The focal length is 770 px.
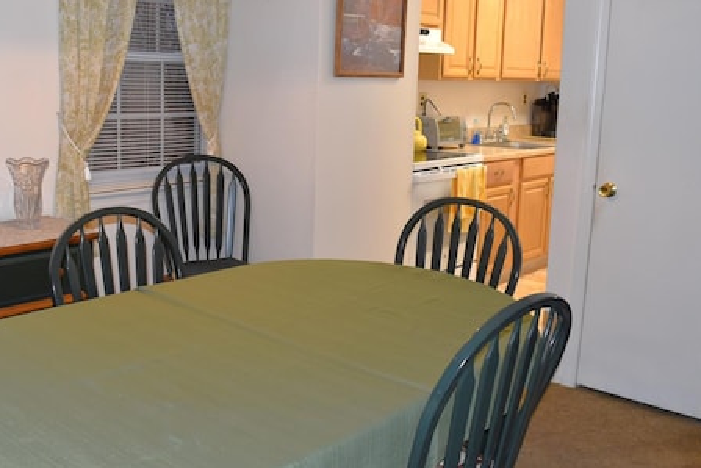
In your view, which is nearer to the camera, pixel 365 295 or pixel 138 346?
pixel 138 346

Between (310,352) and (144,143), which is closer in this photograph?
(310,352)

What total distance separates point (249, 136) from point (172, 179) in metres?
0.48

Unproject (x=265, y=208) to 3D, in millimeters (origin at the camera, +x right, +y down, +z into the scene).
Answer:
(-452, -132, 4022)

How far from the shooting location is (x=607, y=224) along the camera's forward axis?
3.59 metres

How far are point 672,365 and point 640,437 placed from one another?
1.32 feet

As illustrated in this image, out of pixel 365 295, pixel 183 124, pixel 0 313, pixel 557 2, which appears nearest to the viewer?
pixel 365 295

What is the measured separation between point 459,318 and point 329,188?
1.81 m

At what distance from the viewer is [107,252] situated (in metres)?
2.42

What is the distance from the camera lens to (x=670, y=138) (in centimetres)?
338

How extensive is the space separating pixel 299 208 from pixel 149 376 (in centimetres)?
221

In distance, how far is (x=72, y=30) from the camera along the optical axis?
3.34 m

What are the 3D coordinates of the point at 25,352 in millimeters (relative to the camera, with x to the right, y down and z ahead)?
(-779, 286, 1800)

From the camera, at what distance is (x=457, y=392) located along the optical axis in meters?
1.54

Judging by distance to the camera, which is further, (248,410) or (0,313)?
(0,313)

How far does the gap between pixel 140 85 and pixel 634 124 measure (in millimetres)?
2379

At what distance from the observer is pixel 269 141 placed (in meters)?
3.94

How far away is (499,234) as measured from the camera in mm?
5273

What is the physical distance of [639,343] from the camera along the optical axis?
11.7 ft

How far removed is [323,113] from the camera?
374cm

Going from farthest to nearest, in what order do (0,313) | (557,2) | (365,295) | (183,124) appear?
(557,2)
(183,124)
(0,313)
(365,295)

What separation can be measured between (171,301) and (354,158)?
1.94 meters

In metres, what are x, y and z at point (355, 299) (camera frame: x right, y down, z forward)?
(0.01, 0.20, 2.30)
